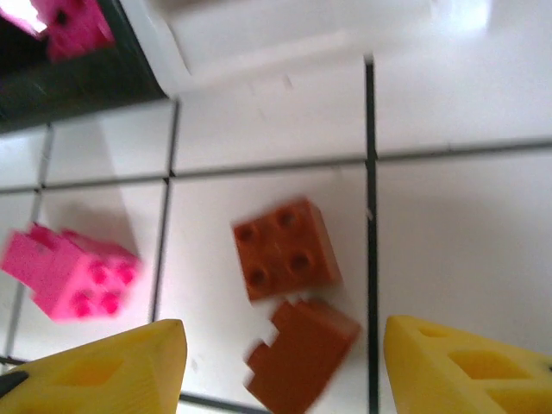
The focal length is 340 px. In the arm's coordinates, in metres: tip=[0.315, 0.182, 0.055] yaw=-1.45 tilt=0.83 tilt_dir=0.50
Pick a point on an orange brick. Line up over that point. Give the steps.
Orange brick: pixel (285, 246)
Where the gripper would land: (296, 334)
Error right in the image ≈ -0.006 m
Error up in the image ≈ 0.029 m
Image right, in the arm's axes = (cos(yaw), sin(yaw)) = (cos(-1.45), sin(-1.45)) = (0.121, -0.993)
Image up, in the arm's axes = (-sin(yaw), cos(yaw)) = (0.993, 0.121)
Move = error right * image right + error up * image up = -0.006 * (0.121, -0.993) + 0.029 * (0.993, 0.121) = (0.028, 0.009) m
Target = tip + move = (0.315, 0.182) + (0.028, 0.009) = (0.343, 0.191) m
Distance to move = sqrt(0.028^2 + 0.009^2) = 0.029 m
Lined up before moving (within 0.02 m)? 0.029 >= 0.02, so no
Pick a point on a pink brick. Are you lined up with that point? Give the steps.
Pink brick: pixel (81, 276)
Where the gripper would land: (296, 334)
Error right in the image ≈ -0.094 m
Error up in the image ≈ 0.021 m
Image right, in the arm's axes = (cos(yaw), sin(yaw)) = (cos(-1.45), sin(-1.45)) = (0.121, -0.993)
Image up, in the arm's axes = (-sin(yaw), cos(yaw)) = (0.993, 0.121)
Move = error right * image right + error up * image up = -0.094 * (0.121, -0.993) + 0.021 * (0.993, 0.121) = (0.009, 0.096) m
Target = tip + move = (0.315, 0.182) + (0.009, 0.096) = (0.324, 0.278) m
Distance to move = sqrt(0.009^2 + 0.096^2) = 0.096 m
Lined up (within 0.02 m)? 0.096 >= 0.02, so no
